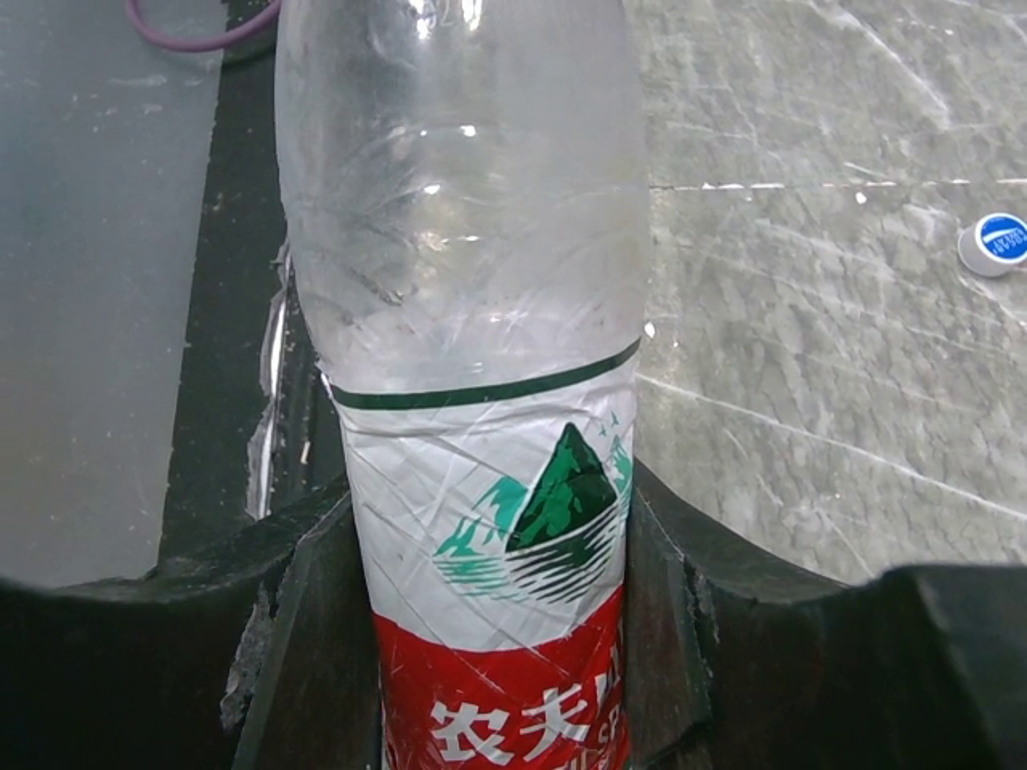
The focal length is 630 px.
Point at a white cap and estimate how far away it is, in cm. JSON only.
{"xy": [992, 247], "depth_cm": 32.2}
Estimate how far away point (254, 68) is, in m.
0.384
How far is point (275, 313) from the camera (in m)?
0.343
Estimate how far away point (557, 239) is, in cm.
8.0
